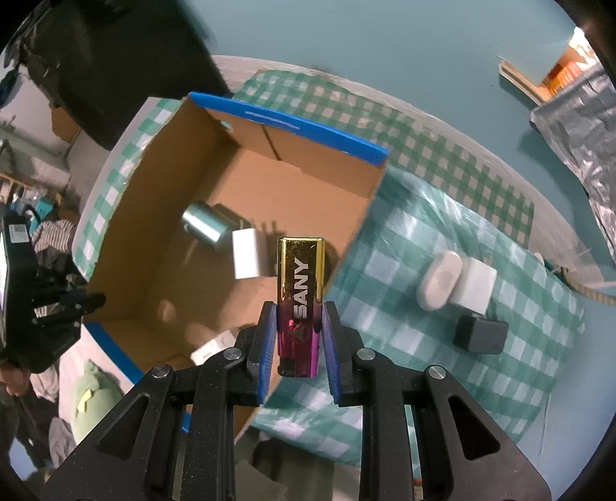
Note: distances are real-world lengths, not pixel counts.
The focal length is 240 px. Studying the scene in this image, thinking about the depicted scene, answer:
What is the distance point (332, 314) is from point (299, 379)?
0.202m

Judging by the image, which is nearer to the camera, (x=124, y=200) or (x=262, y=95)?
(x=124, y=200)

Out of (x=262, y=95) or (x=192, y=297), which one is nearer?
(x=192, y=297)

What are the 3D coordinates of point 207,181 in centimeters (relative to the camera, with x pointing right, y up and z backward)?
(-12.8, 9.5, -30.9)

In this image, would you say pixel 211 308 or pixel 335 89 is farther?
pixel 335 89

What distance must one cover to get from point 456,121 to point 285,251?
738 millimetres

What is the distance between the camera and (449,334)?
0.792ft

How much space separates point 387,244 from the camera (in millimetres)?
268

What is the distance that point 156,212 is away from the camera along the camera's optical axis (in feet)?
0.851

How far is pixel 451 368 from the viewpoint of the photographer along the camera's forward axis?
23.3cm

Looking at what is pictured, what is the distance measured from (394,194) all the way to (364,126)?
0.485 meters

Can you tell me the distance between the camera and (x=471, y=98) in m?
0.406

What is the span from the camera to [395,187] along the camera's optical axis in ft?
0.897

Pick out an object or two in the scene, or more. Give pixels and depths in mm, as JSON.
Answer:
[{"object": "white oval case", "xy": [439, 279], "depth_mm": 229}, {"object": "dark grey cube", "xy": [479, 333], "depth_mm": 201}, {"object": "white cube", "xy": [475, 287], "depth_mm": 218}, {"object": "open cardboard box", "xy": [308, 133], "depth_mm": 193}, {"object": "green checked cloth", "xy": [440, 195], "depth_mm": 263}]

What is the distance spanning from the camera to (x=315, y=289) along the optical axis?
4.38 inches

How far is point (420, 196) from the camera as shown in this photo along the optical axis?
0.879 feet

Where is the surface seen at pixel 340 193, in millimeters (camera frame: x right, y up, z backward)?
(52, 68, -283)

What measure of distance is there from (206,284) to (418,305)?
266 millimetres
